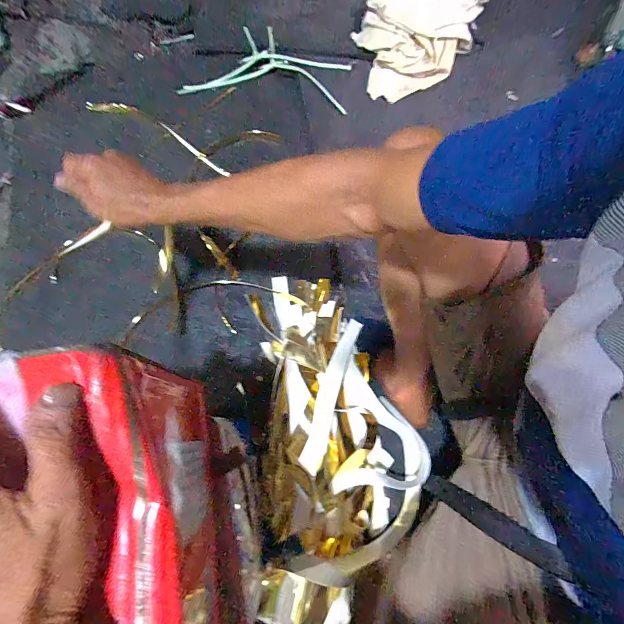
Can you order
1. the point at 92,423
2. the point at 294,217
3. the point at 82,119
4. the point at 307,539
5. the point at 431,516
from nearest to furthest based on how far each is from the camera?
1. the point at 92,423
2. the point at 294,217
3. the point at 431,516
4. the point at 307,539
5. the point at 82,119

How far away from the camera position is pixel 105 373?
0.189 meters

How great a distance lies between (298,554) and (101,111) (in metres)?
0.923

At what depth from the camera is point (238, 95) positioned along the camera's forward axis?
30.84 inches

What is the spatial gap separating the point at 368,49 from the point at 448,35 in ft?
0.592

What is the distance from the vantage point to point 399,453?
60.5 cm

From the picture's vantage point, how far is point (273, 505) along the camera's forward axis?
525 mm

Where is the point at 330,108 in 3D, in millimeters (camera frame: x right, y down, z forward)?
(42, -459, 767)

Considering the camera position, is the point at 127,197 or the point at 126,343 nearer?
the point at 127,197

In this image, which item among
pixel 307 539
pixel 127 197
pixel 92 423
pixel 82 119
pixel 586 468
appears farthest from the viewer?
pixel 82 119

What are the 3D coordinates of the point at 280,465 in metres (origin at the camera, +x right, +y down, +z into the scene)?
(-0.052, 0.250, 0.553)

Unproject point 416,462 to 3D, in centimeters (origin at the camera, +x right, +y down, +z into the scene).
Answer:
(18.2, 26.3, 59.5)

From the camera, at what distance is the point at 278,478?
545 millimetres

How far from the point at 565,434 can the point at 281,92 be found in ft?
2.672

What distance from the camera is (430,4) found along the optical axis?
750mm

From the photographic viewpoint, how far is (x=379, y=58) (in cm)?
78.1

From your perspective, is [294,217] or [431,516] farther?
[431,516]

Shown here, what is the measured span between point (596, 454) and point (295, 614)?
49.7cm

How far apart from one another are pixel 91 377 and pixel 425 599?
16.29 inches

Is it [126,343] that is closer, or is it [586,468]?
[586,468]

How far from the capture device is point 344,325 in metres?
0.642

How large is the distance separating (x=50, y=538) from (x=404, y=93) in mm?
936

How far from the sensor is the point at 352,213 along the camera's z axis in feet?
1.039
